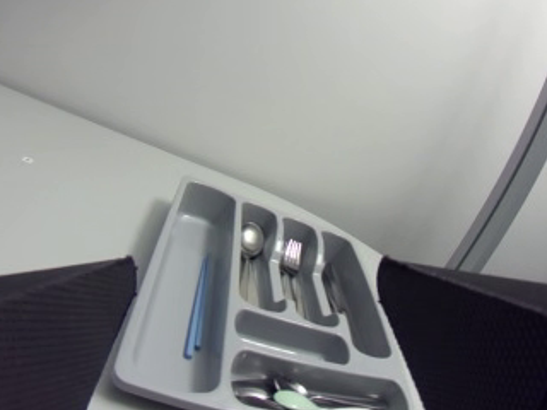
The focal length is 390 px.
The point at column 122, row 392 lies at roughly 0.271 metres from the camera.
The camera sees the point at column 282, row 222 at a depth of 0.592 metres.
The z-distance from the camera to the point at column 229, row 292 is 0.380 metres.
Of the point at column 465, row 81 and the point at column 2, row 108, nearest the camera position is the point at column 2, row 108.
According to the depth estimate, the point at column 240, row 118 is 0.781 metres from the camera.
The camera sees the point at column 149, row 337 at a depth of 0.339 metres.
